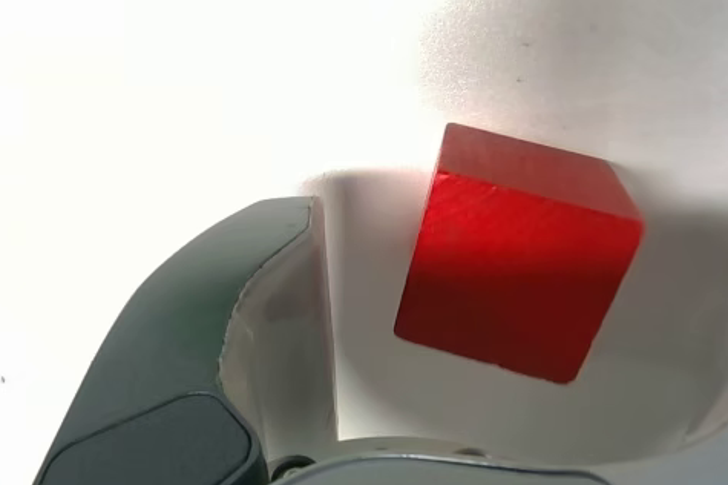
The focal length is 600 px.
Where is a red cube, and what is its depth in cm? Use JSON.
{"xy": [532, 227], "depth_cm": 10.8}
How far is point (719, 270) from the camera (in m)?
0.147
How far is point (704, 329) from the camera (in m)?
0.155
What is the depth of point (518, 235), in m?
0.109
